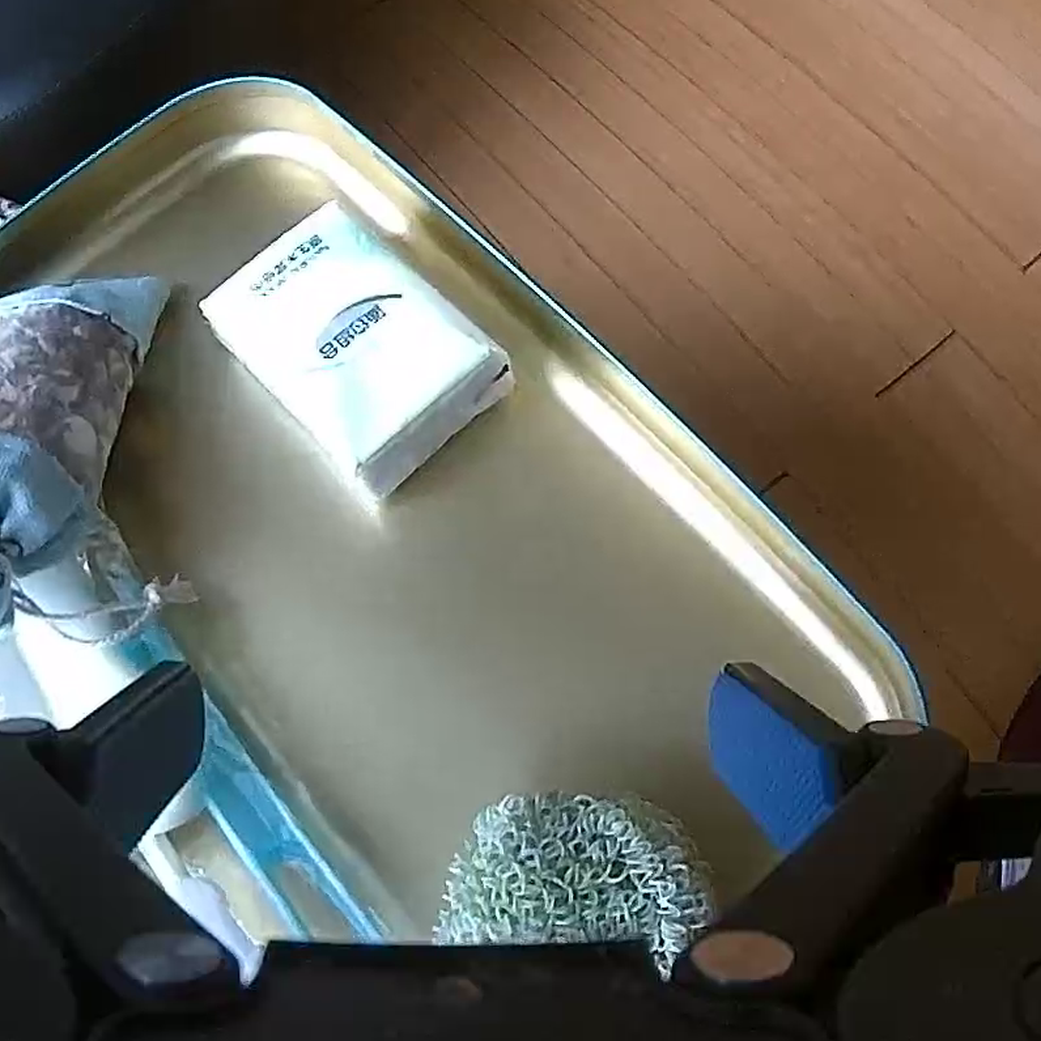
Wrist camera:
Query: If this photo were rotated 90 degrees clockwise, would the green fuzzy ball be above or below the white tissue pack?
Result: below
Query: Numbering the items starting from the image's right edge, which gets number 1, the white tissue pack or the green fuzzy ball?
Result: the green fuzzy ball
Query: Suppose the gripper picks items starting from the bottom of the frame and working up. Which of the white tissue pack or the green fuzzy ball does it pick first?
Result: the green fuzzy ball
